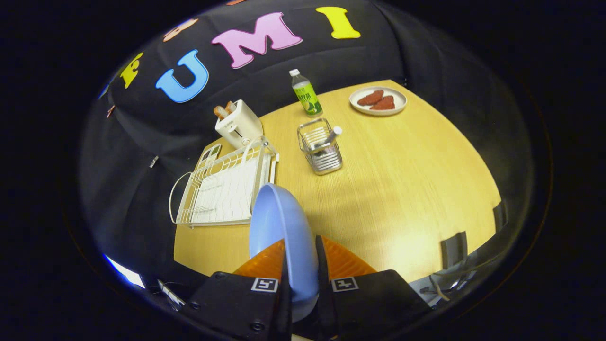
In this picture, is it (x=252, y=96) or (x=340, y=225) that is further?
(x=252, y=96)

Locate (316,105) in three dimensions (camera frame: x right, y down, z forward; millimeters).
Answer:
(32, -276, 472)

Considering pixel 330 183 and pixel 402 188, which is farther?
pixel 330 183

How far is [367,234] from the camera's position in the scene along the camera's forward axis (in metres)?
0.26

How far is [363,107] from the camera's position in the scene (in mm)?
445

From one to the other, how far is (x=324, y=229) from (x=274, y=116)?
1.890 feet

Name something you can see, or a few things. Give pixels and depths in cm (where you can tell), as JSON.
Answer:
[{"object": "basket", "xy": [320, 147], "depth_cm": 30.4}, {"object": "blue plate", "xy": [279, 228]}, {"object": "rack", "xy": [222, 189], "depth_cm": 47.7}, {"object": "table", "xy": [402, 189], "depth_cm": 27.6}]

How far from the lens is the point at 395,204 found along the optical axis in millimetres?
268

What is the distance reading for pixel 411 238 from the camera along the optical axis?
0.22 meters

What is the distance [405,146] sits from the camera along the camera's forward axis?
1.049ft

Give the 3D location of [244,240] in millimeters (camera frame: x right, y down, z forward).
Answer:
(-168, 195, 355)

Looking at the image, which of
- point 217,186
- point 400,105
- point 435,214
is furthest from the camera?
point 217,186

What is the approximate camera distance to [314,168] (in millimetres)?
359

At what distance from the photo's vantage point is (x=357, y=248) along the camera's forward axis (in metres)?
0.26

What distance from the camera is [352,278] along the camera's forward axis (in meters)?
0.07

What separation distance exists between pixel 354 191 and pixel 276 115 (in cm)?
52.1

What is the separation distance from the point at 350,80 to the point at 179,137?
1103 mm

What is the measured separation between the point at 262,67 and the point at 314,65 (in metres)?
0.24
